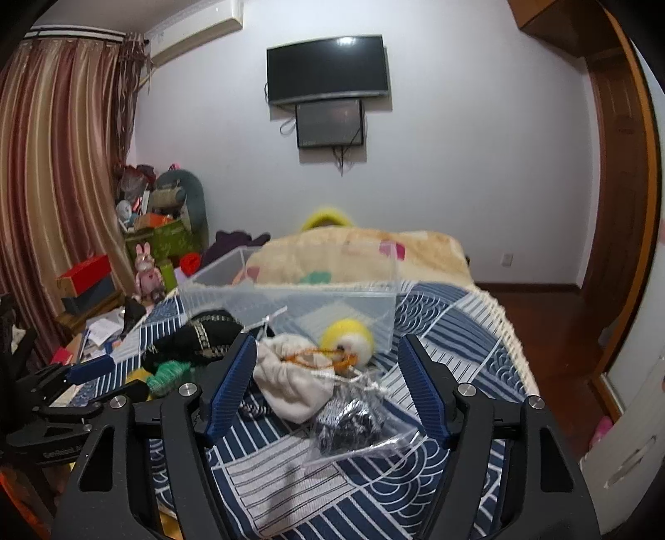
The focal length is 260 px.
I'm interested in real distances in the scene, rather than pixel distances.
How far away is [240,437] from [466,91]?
1817 mm

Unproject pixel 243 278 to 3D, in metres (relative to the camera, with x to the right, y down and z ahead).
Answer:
(-0.138, 0.005, 0.420)

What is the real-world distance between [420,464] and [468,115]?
170.8cm

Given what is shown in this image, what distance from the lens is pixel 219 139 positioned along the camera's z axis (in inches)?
58.57

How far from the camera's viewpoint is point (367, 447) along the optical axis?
13.7 centimetres

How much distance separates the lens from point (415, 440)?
6.12 inches

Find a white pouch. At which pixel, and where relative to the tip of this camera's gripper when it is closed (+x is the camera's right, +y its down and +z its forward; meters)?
(291, 386), offset (-0.025, 0.040, 0.036)

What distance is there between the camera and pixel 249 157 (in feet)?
4.990

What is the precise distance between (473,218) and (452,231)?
0.170 m

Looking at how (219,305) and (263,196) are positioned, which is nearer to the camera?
(219,305)

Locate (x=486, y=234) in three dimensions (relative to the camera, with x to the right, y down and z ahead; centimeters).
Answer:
(107.1, -27.8, 144.9)

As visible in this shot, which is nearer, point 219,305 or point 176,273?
point 219,305

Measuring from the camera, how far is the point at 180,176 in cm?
154.1

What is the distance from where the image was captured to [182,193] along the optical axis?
1.522m

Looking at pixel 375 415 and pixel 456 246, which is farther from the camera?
pixel 456 246

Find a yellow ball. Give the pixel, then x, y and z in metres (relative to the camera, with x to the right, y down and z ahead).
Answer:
(347, 339), at (0.019, 0.054, 0.215)

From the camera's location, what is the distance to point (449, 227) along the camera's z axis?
4.895ft

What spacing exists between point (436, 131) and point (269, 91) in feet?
3.427

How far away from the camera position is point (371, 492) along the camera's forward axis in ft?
0.389

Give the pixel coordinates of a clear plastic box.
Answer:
(291, 303)
